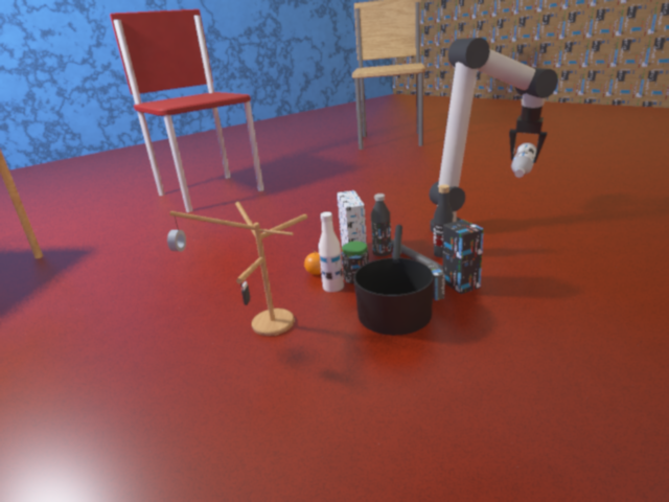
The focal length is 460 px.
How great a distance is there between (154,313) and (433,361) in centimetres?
79.8

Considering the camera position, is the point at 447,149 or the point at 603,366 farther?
the point at 447,149

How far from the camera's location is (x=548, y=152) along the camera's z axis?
8.187 ft

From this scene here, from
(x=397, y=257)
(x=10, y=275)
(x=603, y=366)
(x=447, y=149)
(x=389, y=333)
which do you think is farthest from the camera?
(x=10, y=275)

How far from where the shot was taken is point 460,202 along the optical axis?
158.4cm

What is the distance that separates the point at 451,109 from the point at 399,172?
90.5 cm

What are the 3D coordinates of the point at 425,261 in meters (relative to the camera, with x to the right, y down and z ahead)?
(0.283, 0.034, 1.411)

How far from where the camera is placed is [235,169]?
2.735 metres

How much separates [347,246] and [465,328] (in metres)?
0.420

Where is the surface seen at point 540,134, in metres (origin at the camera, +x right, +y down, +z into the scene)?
(0.716, -0.404, 1.582)

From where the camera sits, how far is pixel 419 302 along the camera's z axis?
1.093 m

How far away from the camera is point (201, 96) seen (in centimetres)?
224.3

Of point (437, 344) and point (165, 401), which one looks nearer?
point (165, 401)

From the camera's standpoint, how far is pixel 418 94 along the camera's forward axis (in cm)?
275.9

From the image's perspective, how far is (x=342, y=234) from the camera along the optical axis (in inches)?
61.65

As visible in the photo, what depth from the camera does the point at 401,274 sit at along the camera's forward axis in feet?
4.125

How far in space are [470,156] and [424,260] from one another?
135.8 cm
